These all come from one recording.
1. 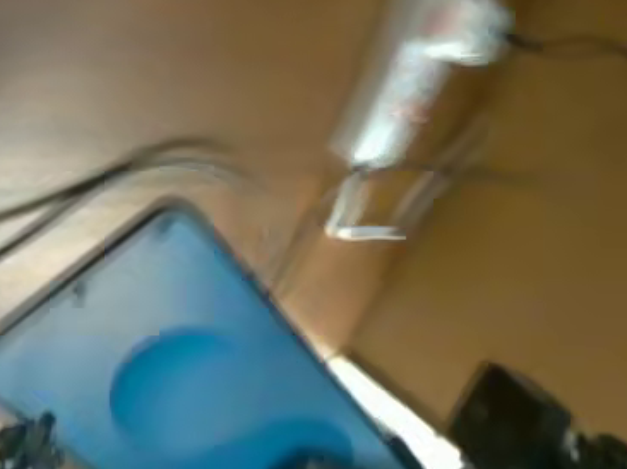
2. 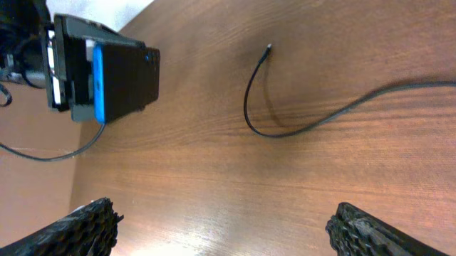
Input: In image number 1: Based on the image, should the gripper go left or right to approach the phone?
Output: left
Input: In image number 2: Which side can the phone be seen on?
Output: left
